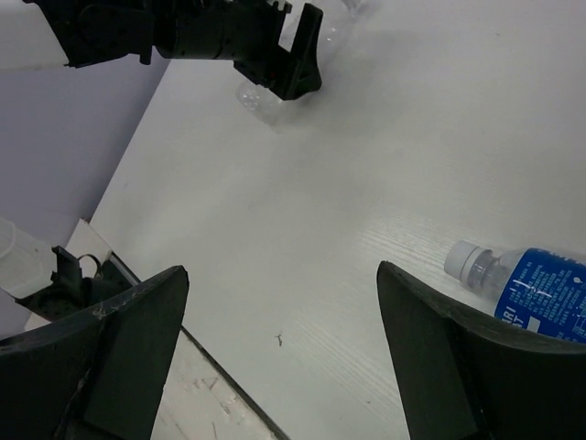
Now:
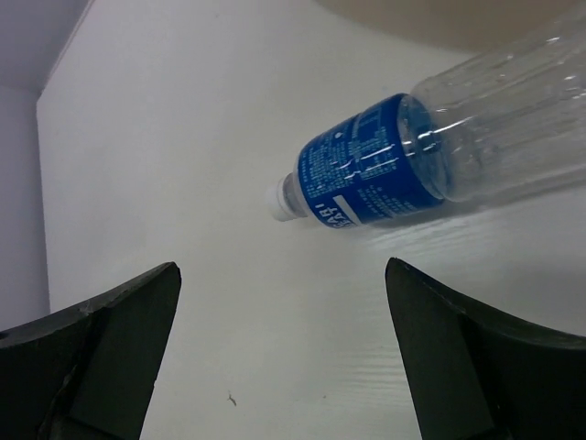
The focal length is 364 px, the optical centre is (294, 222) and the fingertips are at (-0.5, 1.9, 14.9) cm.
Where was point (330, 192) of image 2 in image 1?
[533, 312]
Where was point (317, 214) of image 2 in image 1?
[500, 310]
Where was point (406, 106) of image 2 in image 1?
out of view
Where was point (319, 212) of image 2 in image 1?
[504, 311]
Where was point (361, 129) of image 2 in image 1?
out of view
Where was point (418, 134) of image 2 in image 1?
out of view
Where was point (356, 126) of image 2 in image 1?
out of view
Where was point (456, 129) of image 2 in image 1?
out of view
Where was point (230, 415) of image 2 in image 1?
[272, 354]
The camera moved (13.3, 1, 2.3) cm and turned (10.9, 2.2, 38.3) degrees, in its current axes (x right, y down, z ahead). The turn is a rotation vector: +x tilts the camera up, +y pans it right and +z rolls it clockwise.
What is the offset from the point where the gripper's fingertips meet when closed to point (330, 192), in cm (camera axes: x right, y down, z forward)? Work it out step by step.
Same point in image 1: (533, 312)
Lens distortion: small
Without the rotation = (533, 312) rotated by (-10.9, -2.2, -38.3) degrees = (545, 213)
Parallax in x = 545 − 330 = 215 px
Pixels from centre = 545 − 294 = 251 px
Depth = (focal length × move right − pixels from centre × move ahead) / parallax = (364 × 13.3 − 251 × 2.3) / 215 = (4841.2 − 577.3) / 215 = 4263.9 / 215 = 19.8 cm
Right of the camera = (x − centre x) × depth / focal length = (330 − 294) × 19.8 / 364 = 2.0 cm
Down from the camera = (y − centre y) × depth / focal length = (192 − 222) × 19.8 / 364 = -1.6 cm
Offset = (right, down, depth) − fingertips = (2.0, -1.6, 19.8) − (-0.5, 1.9, 14.9) = (2.5, -3.5, 4.9) cm
Would closing now pinch that exact spot? no
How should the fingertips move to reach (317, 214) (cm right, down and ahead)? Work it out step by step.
Same point in image 1: (500, 310)
Lens distortion: small
Without the rotation = (500, 310) rotated by (-10.9, -2.2, -38.3) degrees = (520, 232)
Parallax in x = 520 − 317 = 203 px
Pixels from centre = 520 − 294 = 226 px
Depth = (focal length × move right − pixels from centre × move ahead) / parallax = (364 × 13.3 − 226 × 2.3) / 203 = (4841.2 − 519.8) / 203 = 4321.4 / 203 = 21.3 cm
Right of the camera = (x − centre x) × depth / focal length = (317 − 294) × 21.3 / 364 = 1.3 cm
Down from the camera = (y − centre y) × depth / focal length = (214 − 222) × 21.3 / 364 = -0.5 cm
Offset = (right, down, depth) − fingertips = (1.3, -0.5, 21.3) − (-0.5, 1.9, 14.9) = (1.8, -2.4, 6.4) cm
Would closing now pinch that exact spot? no
